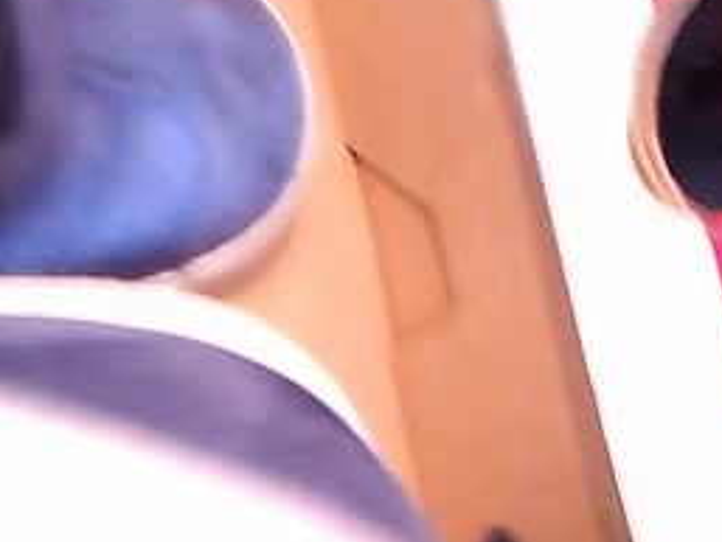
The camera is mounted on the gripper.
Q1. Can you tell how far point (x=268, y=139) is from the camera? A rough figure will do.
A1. 249 millimeters.

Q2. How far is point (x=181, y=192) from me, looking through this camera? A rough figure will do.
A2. 235 millimeters.

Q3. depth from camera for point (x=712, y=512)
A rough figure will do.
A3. 223 millimeters.

